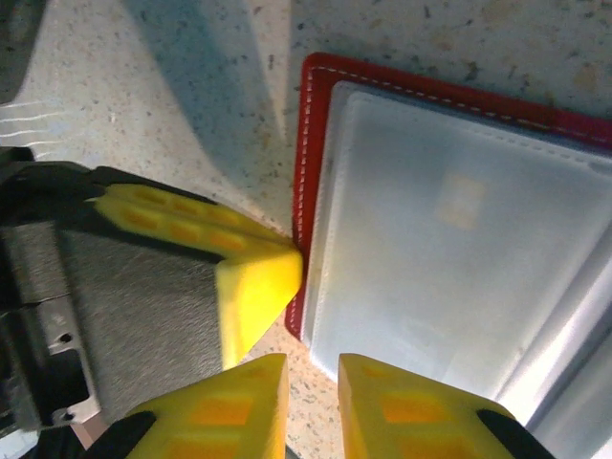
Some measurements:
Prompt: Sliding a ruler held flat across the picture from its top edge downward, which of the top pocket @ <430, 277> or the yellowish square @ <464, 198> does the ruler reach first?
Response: the yellowish square

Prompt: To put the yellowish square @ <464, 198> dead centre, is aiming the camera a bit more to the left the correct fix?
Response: no

